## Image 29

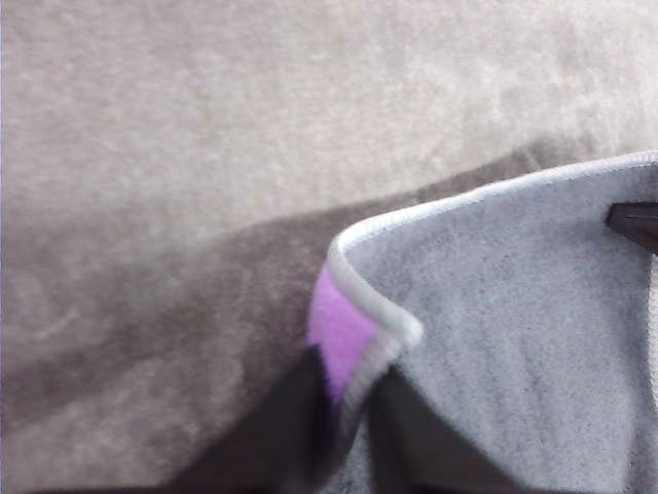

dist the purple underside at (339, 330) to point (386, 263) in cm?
4.9 cm
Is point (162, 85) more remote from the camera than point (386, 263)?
No
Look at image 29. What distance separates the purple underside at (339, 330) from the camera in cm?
11.1 cm
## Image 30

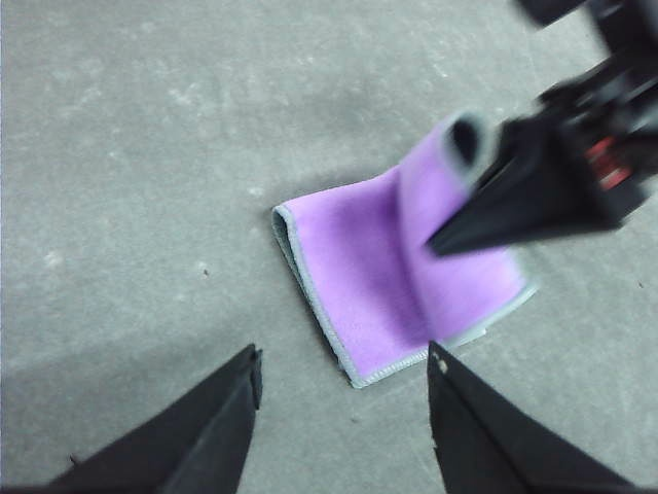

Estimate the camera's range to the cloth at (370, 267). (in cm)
30.9 cm
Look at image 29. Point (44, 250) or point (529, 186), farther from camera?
Point (529, 186)
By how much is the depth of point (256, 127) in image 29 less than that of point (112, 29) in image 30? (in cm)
21.4 cm
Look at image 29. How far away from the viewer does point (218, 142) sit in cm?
13.0 cm
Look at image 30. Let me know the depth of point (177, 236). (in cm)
28.8 cm
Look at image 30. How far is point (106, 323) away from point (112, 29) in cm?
23.1 cm
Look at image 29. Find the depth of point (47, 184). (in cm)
10.5 cm
